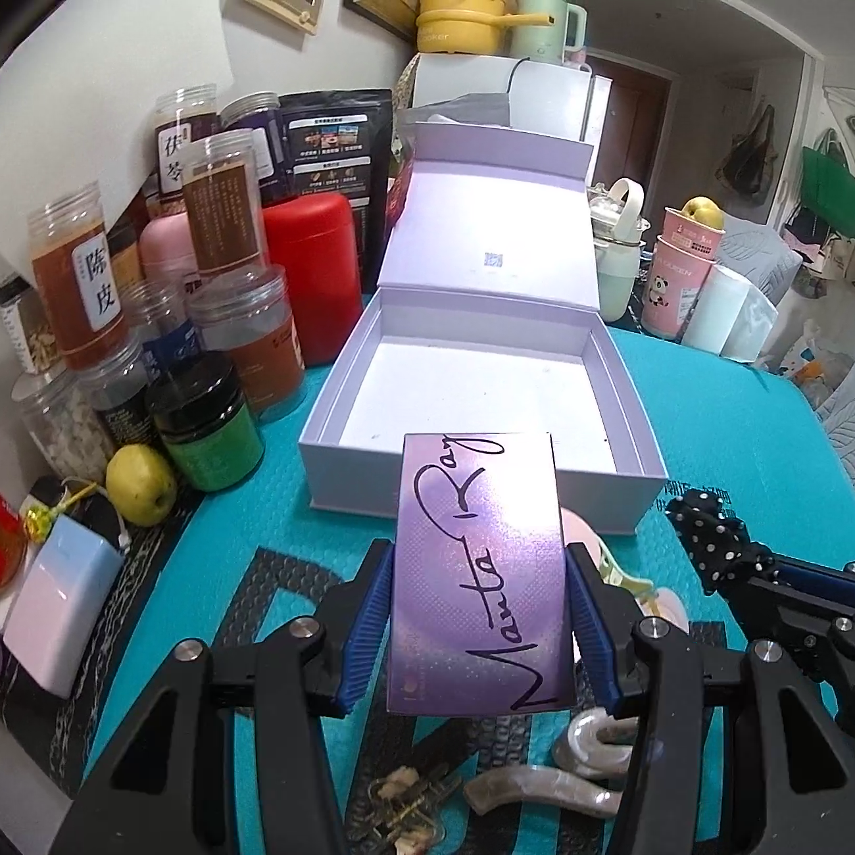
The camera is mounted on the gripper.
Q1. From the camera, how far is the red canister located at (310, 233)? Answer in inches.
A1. 11.0 inches.

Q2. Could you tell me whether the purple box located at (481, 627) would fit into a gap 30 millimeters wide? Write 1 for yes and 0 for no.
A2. 0

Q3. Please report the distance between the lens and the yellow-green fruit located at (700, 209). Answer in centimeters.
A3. About 37.8 centimeters from the camera.

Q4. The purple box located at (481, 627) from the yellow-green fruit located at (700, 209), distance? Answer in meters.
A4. About 0.519 meters.

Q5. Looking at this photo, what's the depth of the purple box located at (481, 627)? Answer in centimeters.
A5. I'd say 10.1 centimeters.

